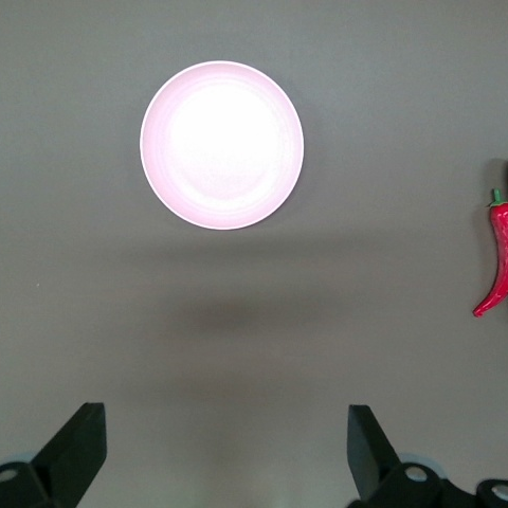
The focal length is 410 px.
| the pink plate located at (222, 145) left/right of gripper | Left. |
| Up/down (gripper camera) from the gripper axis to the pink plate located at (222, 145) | Up. |
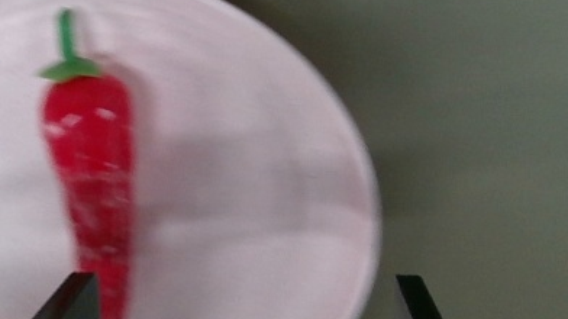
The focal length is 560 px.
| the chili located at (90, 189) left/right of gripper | Left. |
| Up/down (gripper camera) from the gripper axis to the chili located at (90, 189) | Up. |
